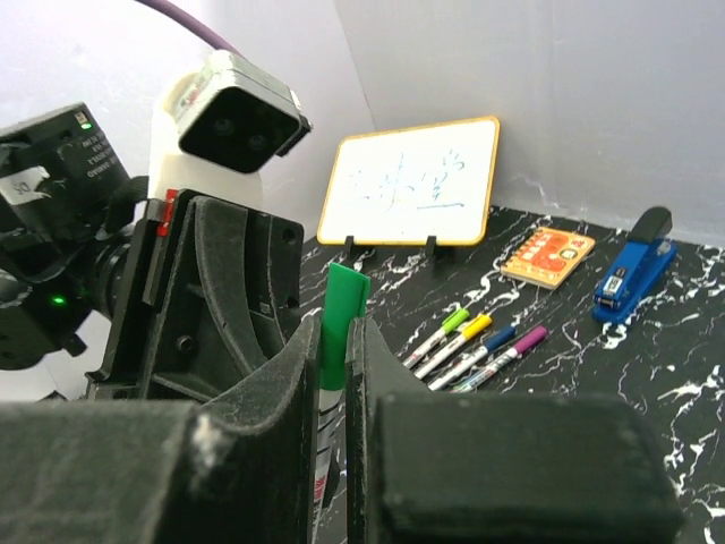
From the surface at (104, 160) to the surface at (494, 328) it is 427 millimeters.
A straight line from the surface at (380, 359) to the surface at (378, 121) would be 867 millimeters long.
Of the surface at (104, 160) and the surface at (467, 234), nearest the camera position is the surface at (104, 160).
